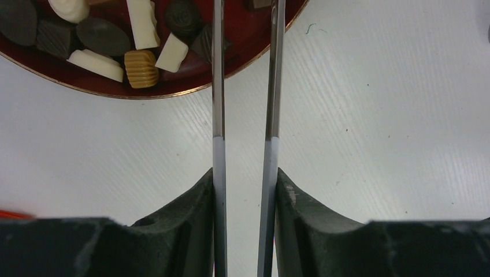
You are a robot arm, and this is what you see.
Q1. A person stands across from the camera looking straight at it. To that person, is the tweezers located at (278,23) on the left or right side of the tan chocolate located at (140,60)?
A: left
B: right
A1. A

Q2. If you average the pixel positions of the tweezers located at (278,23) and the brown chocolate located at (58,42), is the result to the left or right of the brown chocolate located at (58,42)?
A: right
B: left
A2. A

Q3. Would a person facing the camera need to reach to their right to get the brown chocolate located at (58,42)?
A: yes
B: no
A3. A

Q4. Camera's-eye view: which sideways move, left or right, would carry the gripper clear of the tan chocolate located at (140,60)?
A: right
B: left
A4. A

